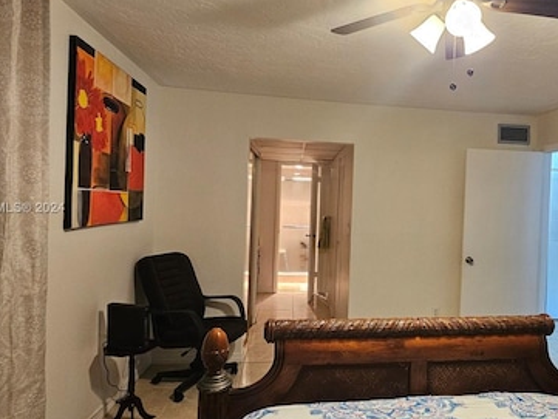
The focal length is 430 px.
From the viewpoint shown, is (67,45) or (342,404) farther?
(67,45)

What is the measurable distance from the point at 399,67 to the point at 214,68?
1336 mm

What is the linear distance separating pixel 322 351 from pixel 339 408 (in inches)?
9.3

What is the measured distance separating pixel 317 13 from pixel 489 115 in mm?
2645

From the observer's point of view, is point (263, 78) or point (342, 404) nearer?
point (342, 404)

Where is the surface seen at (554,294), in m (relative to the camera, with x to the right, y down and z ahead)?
(3.33, 1.03, 4.72)

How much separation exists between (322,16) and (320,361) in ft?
5.32

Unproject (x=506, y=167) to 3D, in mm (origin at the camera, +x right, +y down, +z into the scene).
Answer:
(2157, -398, 3783)

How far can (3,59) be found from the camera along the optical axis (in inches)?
69.2

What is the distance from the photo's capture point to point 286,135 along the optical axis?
13.1 ft

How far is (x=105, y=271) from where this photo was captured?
298cm

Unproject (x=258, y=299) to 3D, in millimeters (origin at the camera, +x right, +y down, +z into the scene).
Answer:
(-227, 1297, 6469)

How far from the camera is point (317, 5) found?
2.05 meters

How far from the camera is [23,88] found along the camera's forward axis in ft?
6.39

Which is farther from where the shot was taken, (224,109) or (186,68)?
(224,109)

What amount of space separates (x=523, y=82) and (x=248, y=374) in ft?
10.4

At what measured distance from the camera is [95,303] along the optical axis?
9.32ft

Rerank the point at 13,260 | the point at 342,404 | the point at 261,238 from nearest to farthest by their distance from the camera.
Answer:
the point at 342,404 → the point at 13,260 → the point at 261,238

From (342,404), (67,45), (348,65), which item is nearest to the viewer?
(342,404)

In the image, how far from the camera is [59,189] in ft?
7.88

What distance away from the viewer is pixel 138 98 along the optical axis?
3.34m

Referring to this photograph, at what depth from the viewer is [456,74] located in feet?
9.65

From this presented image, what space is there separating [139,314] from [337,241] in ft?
8.19
